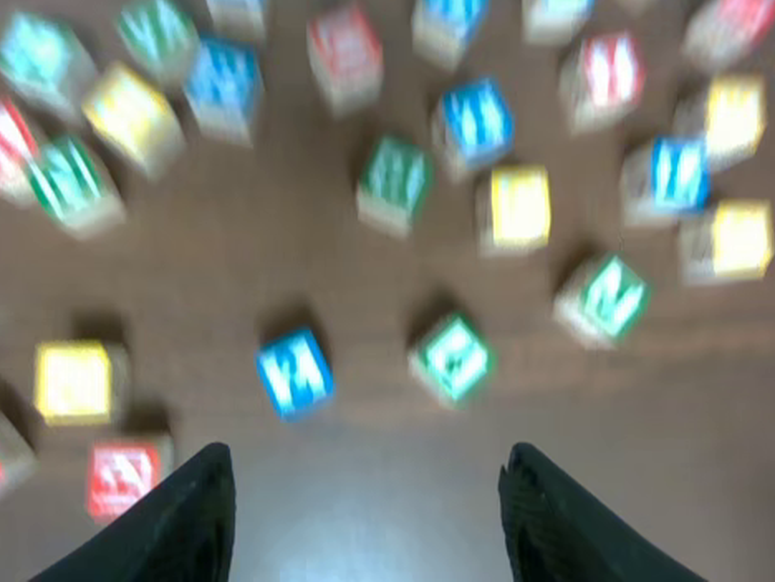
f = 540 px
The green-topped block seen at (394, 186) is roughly 32 mm across.
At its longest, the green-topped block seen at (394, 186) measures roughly 48 mm.
